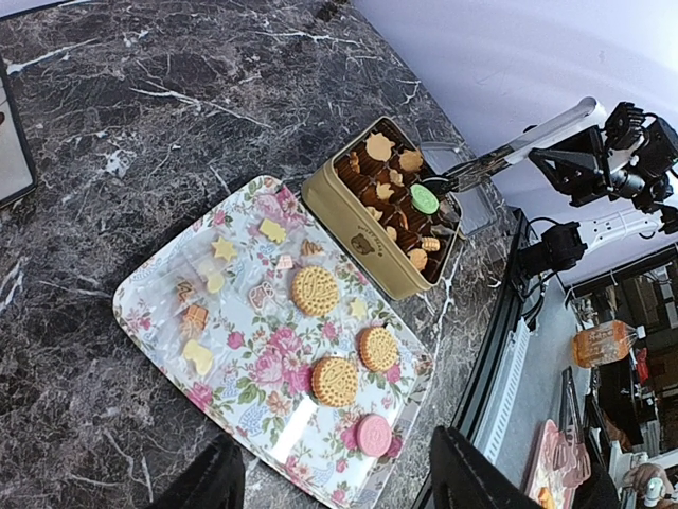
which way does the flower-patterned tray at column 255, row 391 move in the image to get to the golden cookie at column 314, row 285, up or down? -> up
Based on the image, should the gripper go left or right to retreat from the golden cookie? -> right
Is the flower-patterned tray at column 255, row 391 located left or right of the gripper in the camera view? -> left
